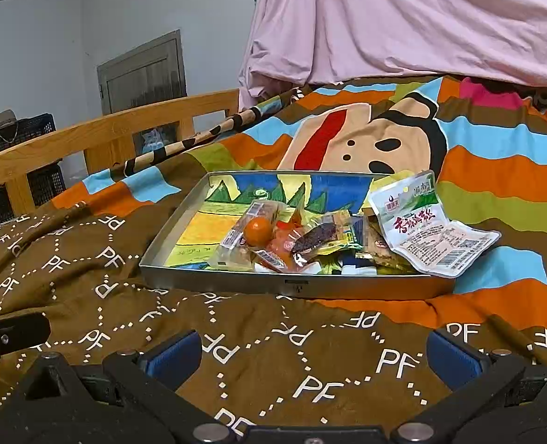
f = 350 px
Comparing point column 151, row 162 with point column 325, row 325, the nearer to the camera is point column 325, row 325.
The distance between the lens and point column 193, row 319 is 307 millimetres.
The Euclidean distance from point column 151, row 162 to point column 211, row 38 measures 1020 millimetres.
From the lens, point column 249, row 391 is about 245 millimetres away.
